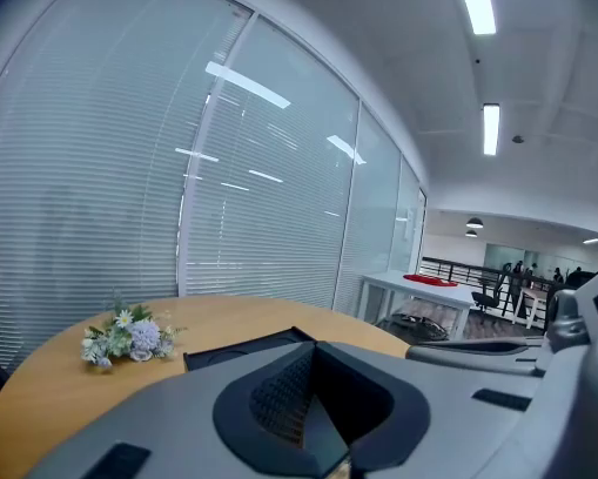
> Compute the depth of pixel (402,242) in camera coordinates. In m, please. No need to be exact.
approximately 2.40 metres
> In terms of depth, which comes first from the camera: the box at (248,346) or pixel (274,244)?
the box at (248,346)
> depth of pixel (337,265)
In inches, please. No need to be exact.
approximately 54 inches
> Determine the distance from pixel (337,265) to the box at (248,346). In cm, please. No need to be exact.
approximately 116 centimetres
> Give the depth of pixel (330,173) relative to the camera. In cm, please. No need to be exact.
approximately 121 centimetres
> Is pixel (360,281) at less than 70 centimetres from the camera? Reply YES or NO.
NO
